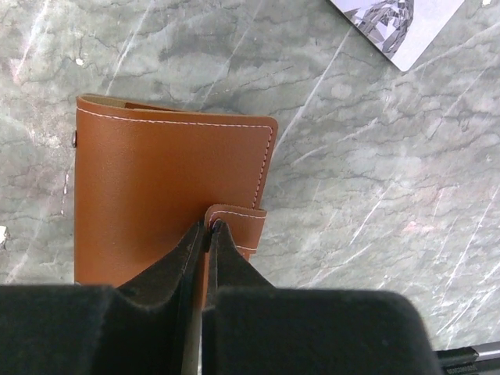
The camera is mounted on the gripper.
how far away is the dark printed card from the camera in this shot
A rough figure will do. About 14 cm.
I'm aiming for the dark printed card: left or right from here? Right, that's it.
